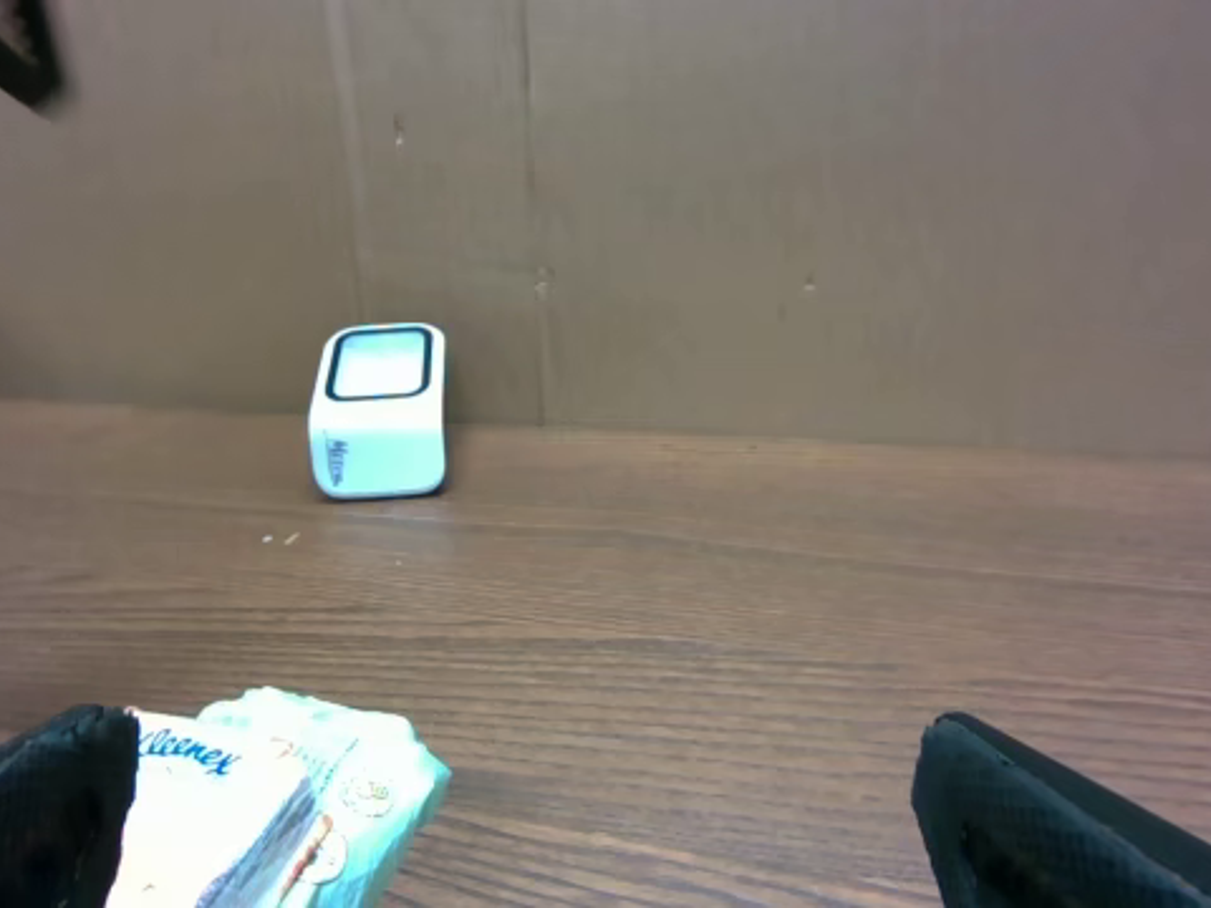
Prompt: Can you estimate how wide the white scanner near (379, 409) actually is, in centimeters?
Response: 9.1 centimeters.

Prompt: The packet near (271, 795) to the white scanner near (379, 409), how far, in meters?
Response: 0.390 meters.

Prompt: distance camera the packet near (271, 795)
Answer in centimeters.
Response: 16.7 centimeters.

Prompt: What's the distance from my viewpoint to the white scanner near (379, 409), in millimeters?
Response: 542 millimeters.

